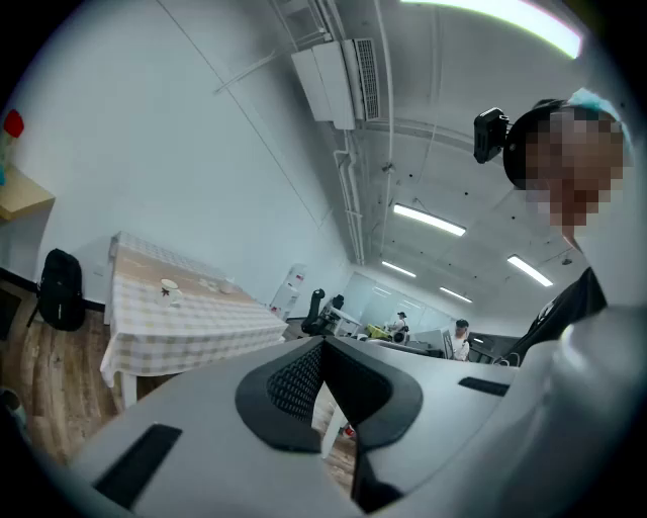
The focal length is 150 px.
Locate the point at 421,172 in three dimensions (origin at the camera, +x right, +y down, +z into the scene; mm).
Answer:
(1701, -1522, 2179)

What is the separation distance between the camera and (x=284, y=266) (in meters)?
2.53

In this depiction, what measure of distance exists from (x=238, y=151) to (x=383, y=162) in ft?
8.17

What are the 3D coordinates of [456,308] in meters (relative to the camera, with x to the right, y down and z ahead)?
(4.893, 1.779, 4.425)

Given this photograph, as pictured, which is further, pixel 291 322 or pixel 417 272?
pixel 417 272

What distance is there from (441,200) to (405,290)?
3.60m

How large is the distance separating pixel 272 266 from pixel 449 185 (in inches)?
129.06

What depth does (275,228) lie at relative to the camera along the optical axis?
2.03m

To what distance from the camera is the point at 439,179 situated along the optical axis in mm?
2077

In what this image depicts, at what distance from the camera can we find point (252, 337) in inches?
29.69

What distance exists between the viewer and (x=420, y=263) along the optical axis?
502.8cm

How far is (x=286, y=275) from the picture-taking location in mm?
2681

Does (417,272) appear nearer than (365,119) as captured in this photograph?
No

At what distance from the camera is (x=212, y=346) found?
20.17 inches

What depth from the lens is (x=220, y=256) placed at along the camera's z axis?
1.47 meters

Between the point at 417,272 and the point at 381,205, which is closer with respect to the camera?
the point at 381,205

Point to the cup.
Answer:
[169,291]

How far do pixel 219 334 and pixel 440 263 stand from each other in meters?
5.79
